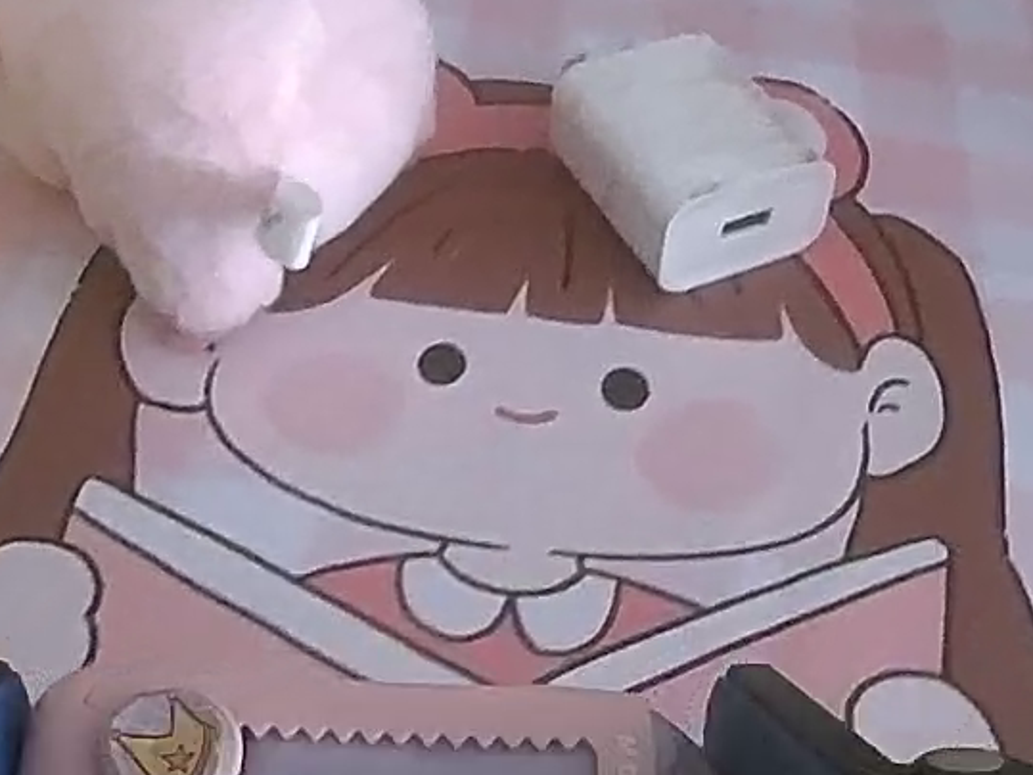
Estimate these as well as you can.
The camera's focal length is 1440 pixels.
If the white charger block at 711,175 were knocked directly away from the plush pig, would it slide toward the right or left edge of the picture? right
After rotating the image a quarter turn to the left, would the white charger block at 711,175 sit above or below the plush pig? above
